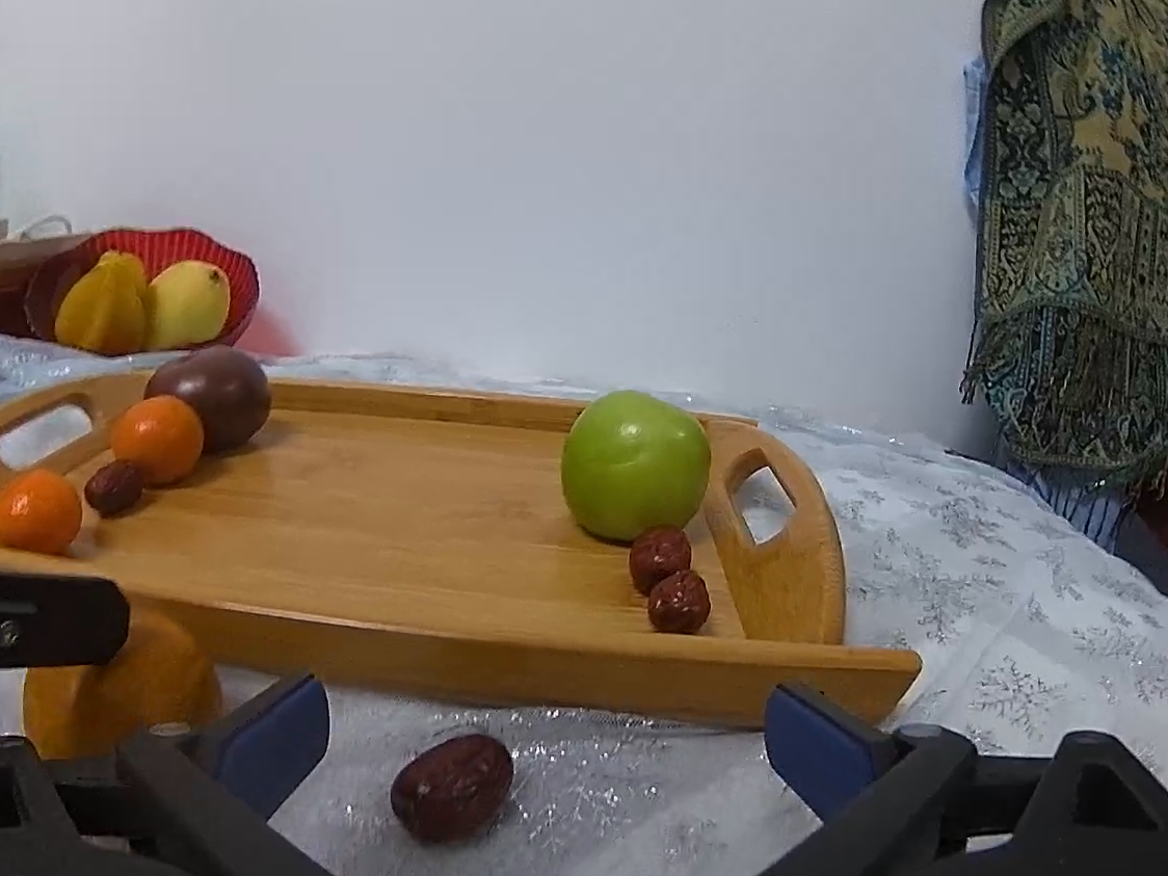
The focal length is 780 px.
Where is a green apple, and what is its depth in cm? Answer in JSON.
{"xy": [636, 456], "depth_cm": 28.3}
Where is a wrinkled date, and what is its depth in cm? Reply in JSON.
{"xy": [456, 785], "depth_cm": 16.9}
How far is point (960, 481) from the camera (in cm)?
50.0
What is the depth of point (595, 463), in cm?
28.9
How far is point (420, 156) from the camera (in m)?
0.701
